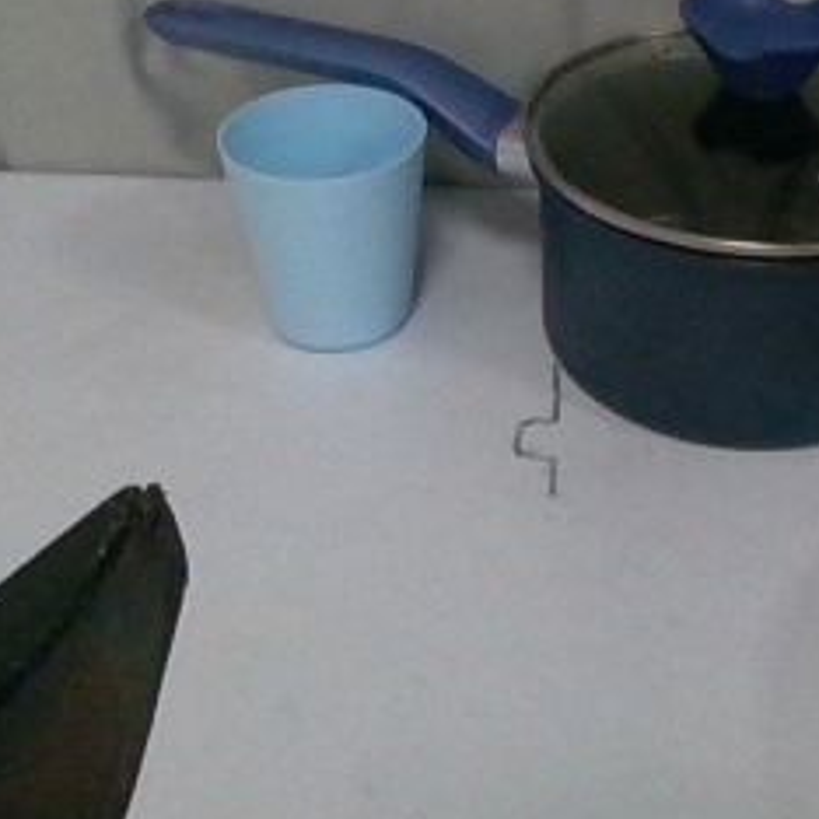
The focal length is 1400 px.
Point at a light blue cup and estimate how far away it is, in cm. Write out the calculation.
Pixel: (309, 264)
Endpoints: (322, 85), (322, 348)
Apparent span = 348 - 85 = 263 px
Actual span ≈ 10.2 cm
Depth = focal length · actual span / apparent span = 1400 · 10.2 / 263 = 54.3 cm
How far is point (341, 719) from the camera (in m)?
0.393
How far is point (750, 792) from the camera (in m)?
0.373
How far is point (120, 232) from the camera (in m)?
0.607
